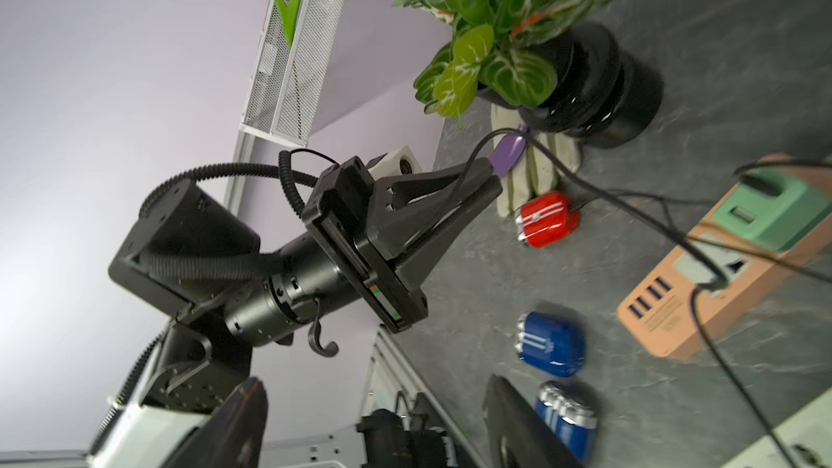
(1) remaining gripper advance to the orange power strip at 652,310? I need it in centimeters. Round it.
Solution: Still 15 cm.
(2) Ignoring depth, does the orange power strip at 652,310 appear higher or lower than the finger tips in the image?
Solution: In the image, the orange power strip at 652,310 appears higher than the finger tips.
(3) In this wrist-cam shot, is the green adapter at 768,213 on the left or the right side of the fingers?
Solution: Right, that's it.
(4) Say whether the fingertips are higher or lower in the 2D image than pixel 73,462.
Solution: The fingertips are higher in the 2D image.
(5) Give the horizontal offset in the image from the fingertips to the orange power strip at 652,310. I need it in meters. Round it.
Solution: It's 0.23 m to the right.
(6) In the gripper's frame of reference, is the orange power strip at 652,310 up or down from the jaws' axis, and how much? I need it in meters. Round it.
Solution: Go 0.11 m down.
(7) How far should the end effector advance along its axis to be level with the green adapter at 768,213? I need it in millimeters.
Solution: Around 114 mm forward.
